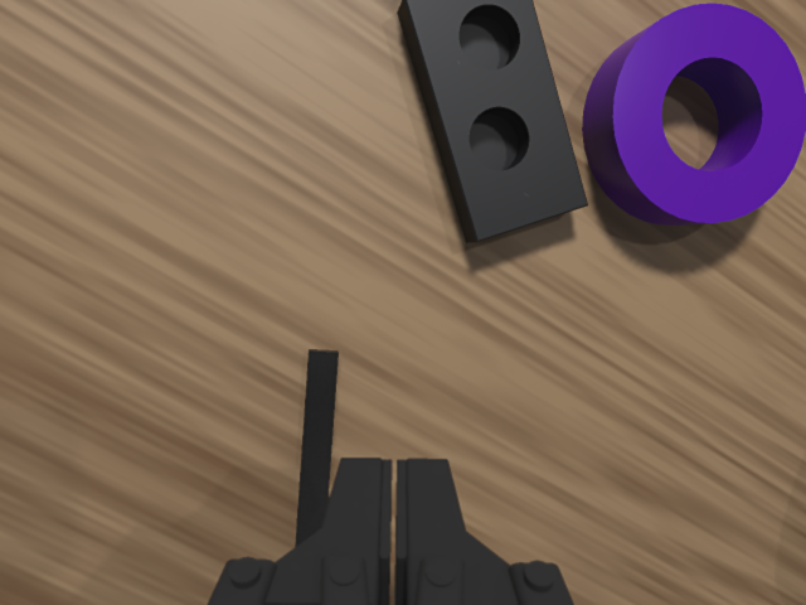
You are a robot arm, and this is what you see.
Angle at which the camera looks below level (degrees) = 79
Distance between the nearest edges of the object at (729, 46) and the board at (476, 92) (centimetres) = 0.9
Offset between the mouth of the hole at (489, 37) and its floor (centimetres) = 0.9
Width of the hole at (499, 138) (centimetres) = 1.8
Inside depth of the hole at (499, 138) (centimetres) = 1.0
